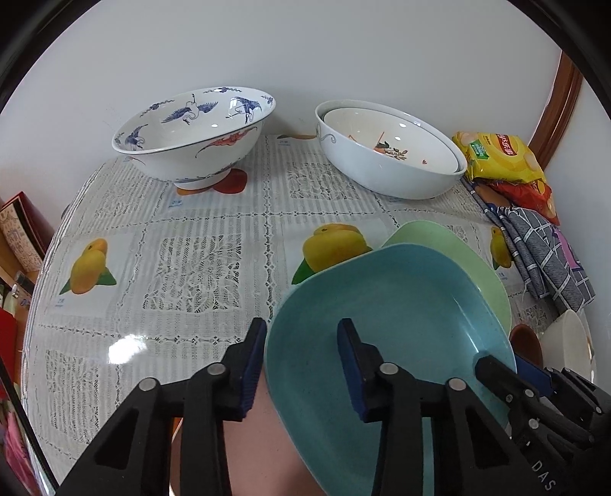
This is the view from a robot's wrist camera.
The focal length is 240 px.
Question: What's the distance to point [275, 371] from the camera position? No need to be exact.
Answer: 0.10 m

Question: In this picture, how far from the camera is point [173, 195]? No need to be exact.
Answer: 0.23 m

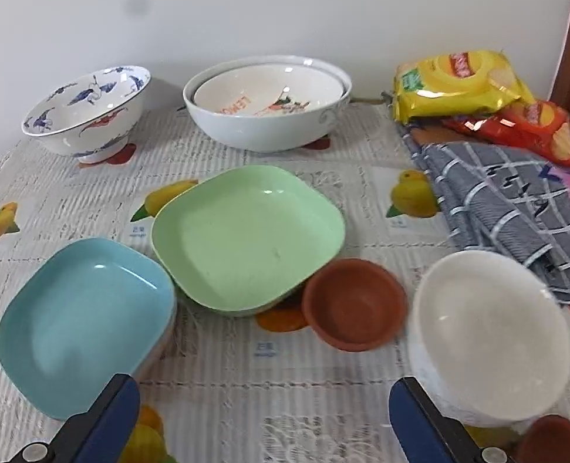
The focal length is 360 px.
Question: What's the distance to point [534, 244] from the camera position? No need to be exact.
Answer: 0.23 m

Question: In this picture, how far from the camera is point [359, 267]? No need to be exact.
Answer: 0.26 m

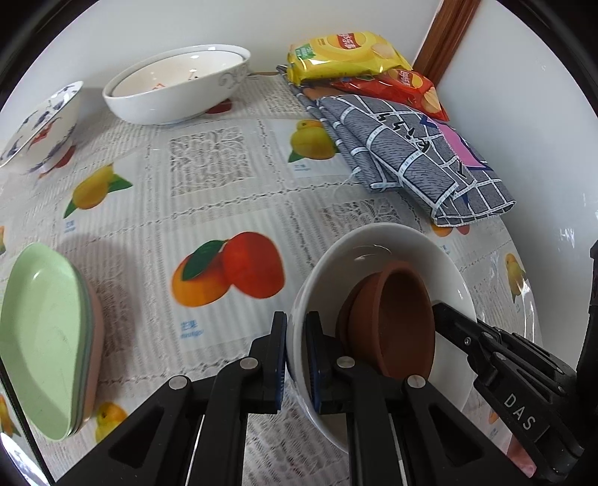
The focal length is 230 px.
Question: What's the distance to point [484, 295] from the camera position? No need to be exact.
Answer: 0.20 m

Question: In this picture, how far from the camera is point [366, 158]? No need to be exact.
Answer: 0.20 m

